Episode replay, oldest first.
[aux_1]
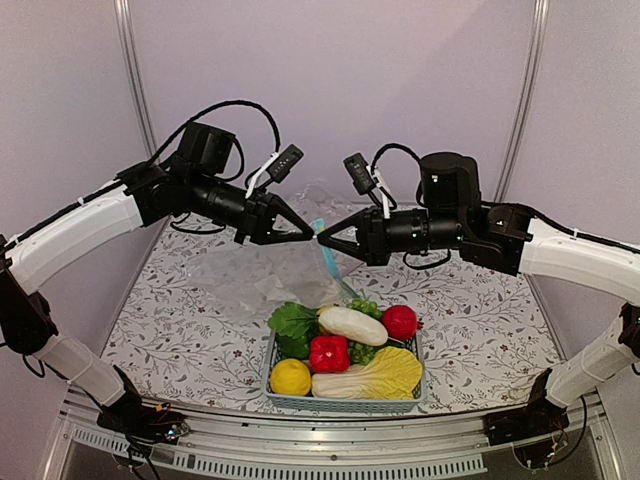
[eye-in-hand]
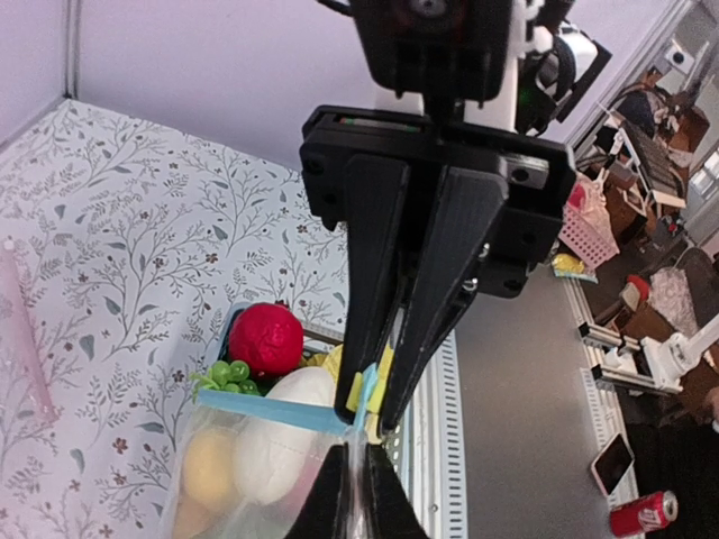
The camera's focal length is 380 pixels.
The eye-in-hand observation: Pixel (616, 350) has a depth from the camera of 750 millimetres.
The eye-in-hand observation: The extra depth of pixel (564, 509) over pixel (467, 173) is 343 millimetres.
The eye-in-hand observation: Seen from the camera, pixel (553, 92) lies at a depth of 197 millimetres.
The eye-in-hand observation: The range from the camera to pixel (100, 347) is 364 millimetres.
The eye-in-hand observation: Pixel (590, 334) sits 744 millimetres from the camera.
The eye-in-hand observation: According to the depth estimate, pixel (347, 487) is 76 millimetres from the camera.
